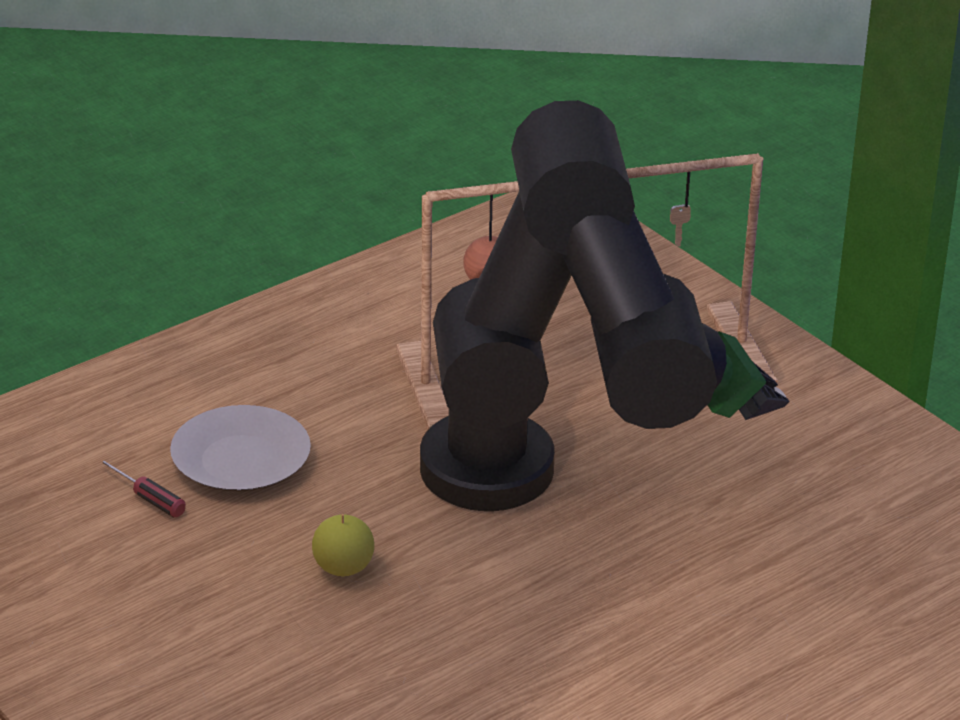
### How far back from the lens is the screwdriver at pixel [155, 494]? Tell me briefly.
Around 2.75 m.

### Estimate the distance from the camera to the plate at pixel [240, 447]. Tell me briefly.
About 2.84 m from the camera.

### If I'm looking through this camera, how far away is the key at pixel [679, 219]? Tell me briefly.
2.89 m or so.

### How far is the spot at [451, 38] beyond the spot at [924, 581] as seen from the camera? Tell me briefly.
Around 2.71 m, I think.

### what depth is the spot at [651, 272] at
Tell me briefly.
I'd estimate 2.59 m.

